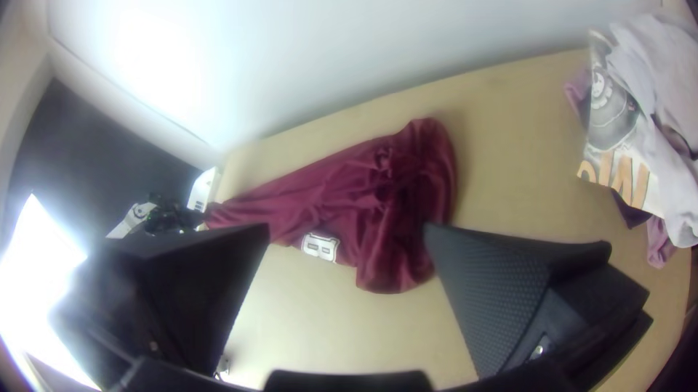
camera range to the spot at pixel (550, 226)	9.1 inches.
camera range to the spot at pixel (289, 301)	16.6 inches.
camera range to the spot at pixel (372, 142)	18.2 inches.
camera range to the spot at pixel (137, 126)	44.3 inches.
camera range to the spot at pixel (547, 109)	11.3 inches.
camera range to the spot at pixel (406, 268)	12.2 inches.
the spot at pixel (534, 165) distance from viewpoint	10.8 inches.
